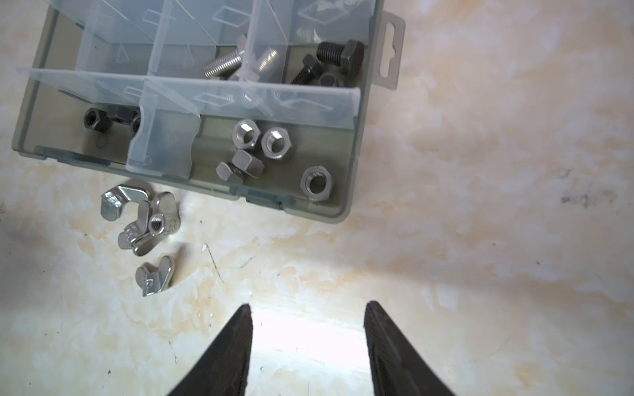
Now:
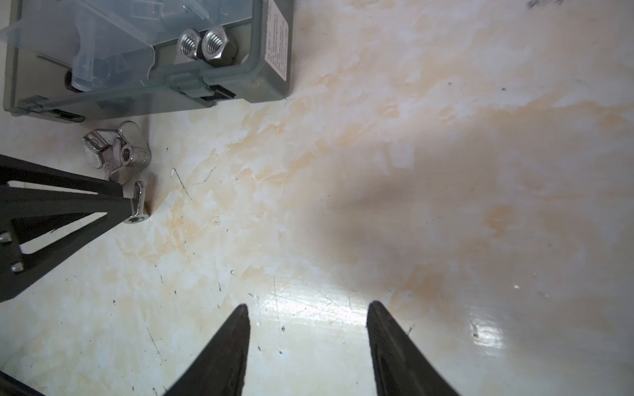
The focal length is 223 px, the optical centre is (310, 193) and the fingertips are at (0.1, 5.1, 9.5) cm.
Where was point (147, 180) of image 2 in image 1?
[173, 249]
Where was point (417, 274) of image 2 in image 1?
out of view
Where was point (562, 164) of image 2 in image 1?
[580, 339]
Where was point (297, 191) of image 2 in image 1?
[343, 303]
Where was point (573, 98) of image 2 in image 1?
[590, 287]
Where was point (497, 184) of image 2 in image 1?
[527, 343]
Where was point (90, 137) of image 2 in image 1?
[113, 194]
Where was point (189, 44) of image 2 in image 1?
[247, 135]
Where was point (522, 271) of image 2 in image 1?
out of view
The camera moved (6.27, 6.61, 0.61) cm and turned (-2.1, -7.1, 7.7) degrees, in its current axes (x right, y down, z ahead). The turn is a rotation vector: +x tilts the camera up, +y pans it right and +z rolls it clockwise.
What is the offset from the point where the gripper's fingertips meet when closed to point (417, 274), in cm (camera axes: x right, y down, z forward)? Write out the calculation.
Match in image 1: out of view, so can't triangulate
Estimated depth: about 12.7 cm
Right of the camera: about 6.1 cm
Down from the camera: about 4.4 cm
Offset = (right, down, depth) - fingertips = (6.1, 4.4, 12.7) - (0.1, 5.1, 9.5) = (6.0, -0.7, 3.2) cm
Would the fingertips close on that exact spot? no
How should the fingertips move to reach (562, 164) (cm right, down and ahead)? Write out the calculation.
Match in image 1: (580, 339)
Lens distortion: small, but non-square pixels can throw off triangulation
Estimated depth: about 10.6 cm
Right of the camera = (x - centre x) * depth / focal length = (562 - 310) * 10.6 / 223 = 12.0 cm
Down from the camera = (y - centre y) * depth / focal length = (164 - 193) * 10.6 / 223 = -1.4 cm
Offset = (right, down, depth) - fingertips = (12.0, -1.4, 10.6) - (0.1, 5.1, 9.5) = (11.9, -6.5, 1.1) cm
Would the fingertips close on that exact spot? no
